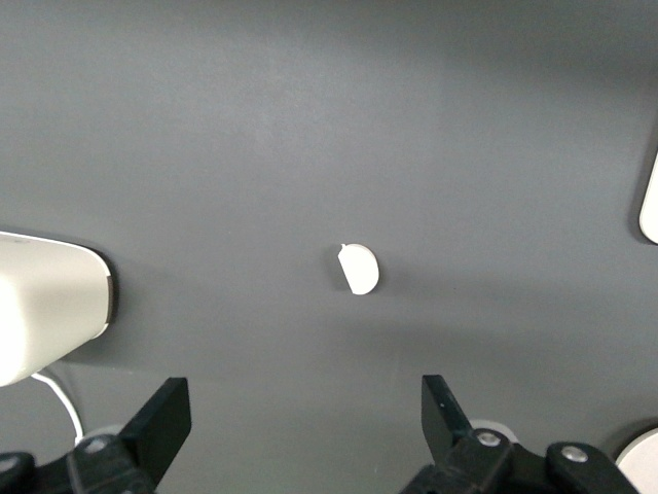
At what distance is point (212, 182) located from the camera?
0.526m

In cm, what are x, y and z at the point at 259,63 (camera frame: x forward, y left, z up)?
(49.5, 9.1, 23.5)

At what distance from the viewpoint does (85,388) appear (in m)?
0.595

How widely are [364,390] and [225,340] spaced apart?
210 mm

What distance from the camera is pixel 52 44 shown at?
507mm

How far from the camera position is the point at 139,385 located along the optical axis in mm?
588

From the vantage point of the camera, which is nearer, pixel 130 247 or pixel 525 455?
pixel 525 455

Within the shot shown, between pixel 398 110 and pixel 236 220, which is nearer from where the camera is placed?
pixel 398 110

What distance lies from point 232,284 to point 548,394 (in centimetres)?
46.4

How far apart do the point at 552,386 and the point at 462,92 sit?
16.29 inches

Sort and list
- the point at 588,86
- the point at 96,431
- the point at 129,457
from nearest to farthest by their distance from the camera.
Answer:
the point at 129,457 → the point at 588,86 → the point at 96,431

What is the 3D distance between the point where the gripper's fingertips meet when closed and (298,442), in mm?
480

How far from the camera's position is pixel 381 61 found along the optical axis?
48.6 centimetres

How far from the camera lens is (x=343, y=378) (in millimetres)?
566

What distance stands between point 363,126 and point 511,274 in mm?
273

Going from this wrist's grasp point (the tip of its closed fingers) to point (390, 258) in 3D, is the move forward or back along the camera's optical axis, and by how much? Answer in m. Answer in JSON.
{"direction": "forward", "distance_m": 0.366}

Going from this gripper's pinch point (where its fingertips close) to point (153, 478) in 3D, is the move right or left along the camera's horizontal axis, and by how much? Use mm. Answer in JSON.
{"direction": "left", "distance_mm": 44}

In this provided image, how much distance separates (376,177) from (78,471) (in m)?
0.458

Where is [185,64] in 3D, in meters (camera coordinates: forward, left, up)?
(0.501, 0.186, 0.237)

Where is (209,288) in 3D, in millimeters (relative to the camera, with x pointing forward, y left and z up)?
(554, 171, -52)

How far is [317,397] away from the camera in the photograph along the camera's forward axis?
574mm

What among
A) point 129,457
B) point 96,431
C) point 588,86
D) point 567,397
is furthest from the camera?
point 96,431

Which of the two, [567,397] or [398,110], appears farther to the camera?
[567,397]

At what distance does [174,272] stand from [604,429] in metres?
0.640

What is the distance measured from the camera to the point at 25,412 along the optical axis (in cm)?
60.9

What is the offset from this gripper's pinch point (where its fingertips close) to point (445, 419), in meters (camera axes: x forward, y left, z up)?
(-0.046, -0.044, 0.012)

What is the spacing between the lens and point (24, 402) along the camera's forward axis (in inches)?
23.85
